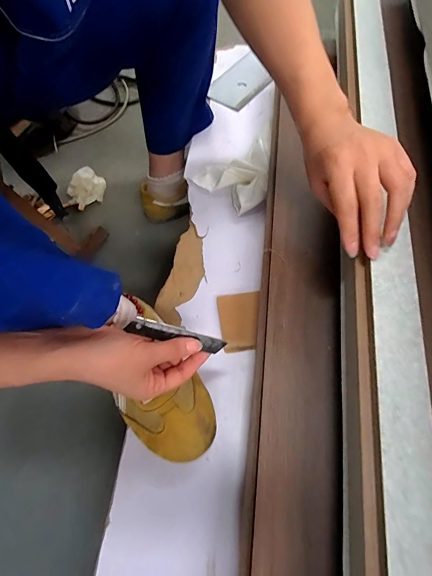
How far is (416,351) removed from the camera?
264 millimetres

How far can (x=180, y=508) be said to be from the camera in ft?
1.198

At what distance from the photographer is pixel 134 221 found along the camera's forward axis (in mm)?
765

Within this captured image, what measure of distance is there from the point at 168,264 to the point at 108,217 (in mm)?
192

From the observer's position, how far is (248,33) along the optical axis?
348mm

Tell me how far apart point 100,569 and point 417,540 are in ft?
1.023

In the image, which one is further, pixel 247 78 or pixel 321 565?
pixel 247 78

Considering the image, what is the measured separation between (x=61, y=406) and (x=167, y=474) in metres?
0.320

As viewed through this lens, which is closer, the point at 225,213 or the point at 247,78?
the point at 225,213

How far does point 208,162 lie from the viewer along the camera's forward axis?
0.582 metres

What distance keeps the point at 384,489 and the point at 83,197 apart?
2.547ft

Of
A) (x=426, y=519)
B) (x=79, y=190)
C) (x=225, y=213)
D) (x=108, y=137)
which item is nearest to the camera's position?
(x=426, y=519)

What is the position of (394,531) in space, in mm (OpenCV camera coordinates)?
(119, 162, 212)

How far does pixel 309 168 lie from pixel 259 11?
15.9 centimetres

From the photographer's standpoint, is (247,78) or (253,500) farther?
(247,78)

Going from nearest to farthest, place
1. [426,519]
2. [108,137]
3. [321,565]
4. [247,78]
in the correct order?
[426,519], [321,565], [247,78], [108,137]

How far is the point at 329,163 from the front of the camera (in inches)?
11.36

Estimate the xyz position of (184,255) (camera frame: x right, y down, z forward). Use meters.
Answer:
(-0.048, -0.051, 0.515)

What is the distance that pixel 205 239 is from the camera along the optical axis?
0.522m

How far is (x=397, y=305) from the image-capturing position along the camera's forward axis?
11.19 inches

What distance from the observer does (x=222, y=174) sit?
547 mm

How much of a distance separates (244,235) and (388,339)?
0.299 meters

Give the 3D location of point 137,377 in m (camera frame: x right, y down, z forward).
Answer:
(-0.071, 0.081, 0.292)
